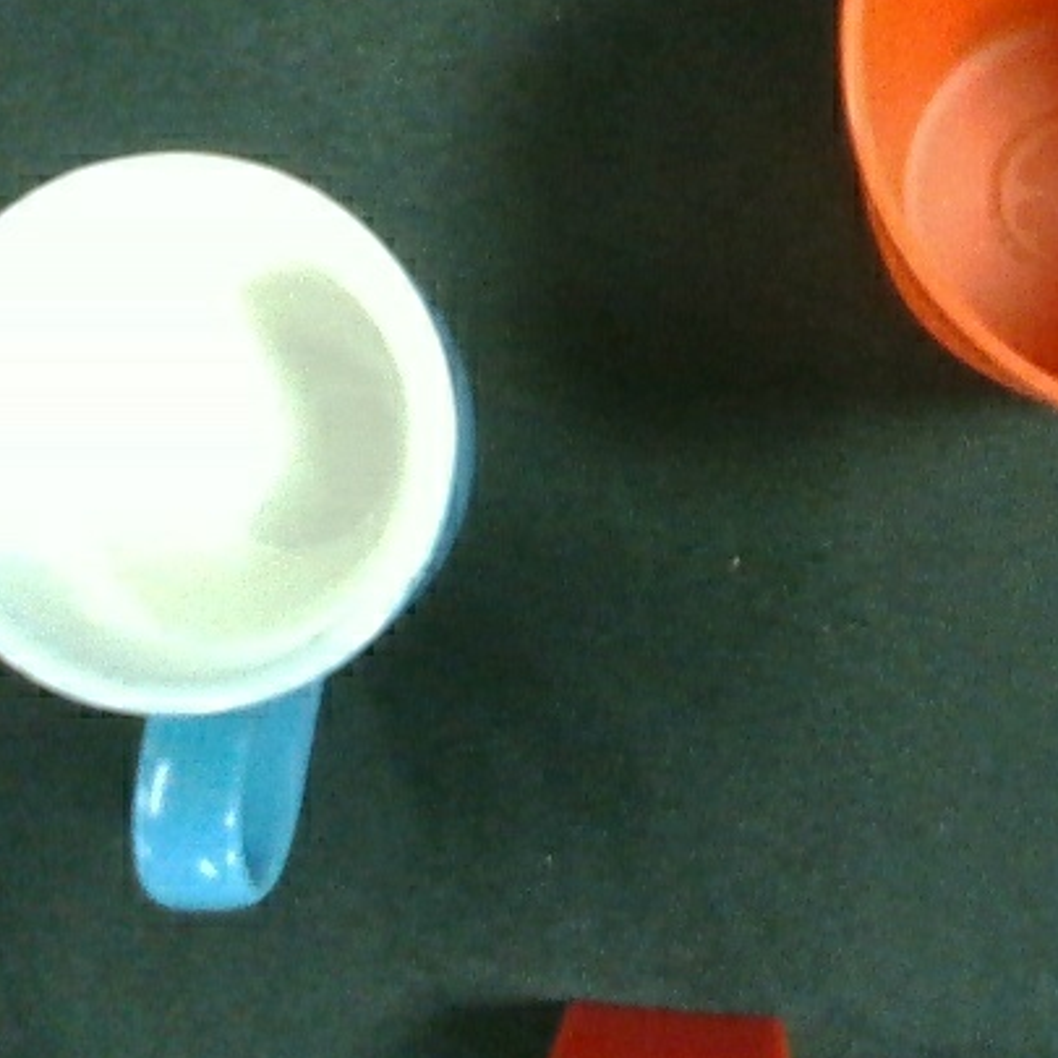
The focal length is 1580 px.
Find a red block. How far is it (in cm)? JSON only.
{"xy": [612, 1048], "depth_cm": 21.3}
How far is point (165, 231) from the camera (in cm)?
18.8
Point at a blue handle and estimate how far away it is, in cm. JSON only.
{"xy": [223, 779], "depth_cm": 18.2}
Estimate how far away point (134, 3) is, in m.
0.230
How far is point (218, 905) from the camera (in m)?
0.186
